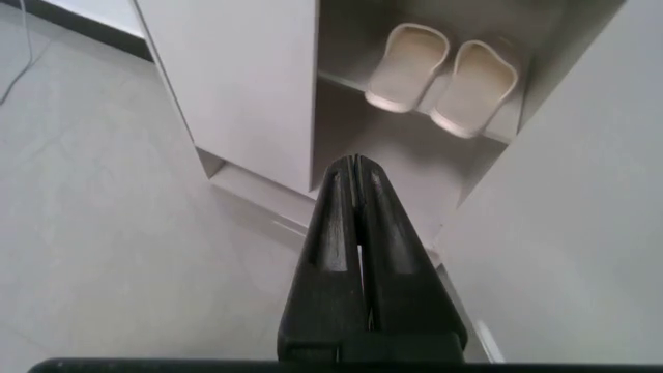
Q: Estimate how far pixel (x=67, y=182) lies from pixel (x=139, y=288) in the physical scene.
A: 14.4 in.
Q: Give me the range from the camera to pixel (x=69, y=303).
A: 30.5 in.
Q: How far apart, point to point, are pixel (x=473, y=35) and pixel (x=254, y=352)?
A: 29.0 in.
Q: What is the distance between the camera and pixel (x=130, y=332)?
A: 29.5 in.
Q: please estimate depth for pixel (x=139, y=288)
A: 31.2 in.
Q: Can you tell how far pixel (x=67, y=182) is from the camera?
A: 35.2 in.
Q: Which is farther out, pixel (x=473, y=35) or pixel (x=254, y=352)?
A: Pixel (x=254, y=352).
Q: How far does pixel (x=90, y=308) lie from the point of view of this shot?
A: 30.3 in.
